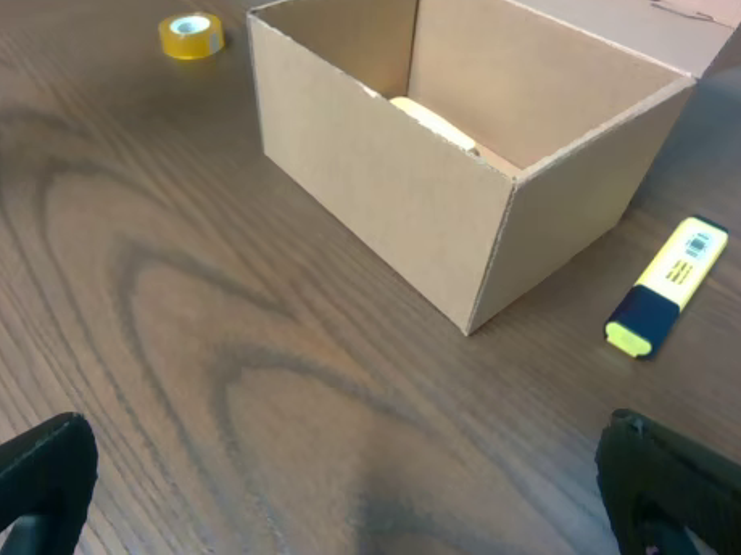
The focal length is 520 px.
In a selfie-style mirrored version of this photo, is the yellow tape roll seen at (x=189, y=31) on the left side? no
Panning which way, right or left, would bring the yellow tape roll through the centre of the view before it exits? left
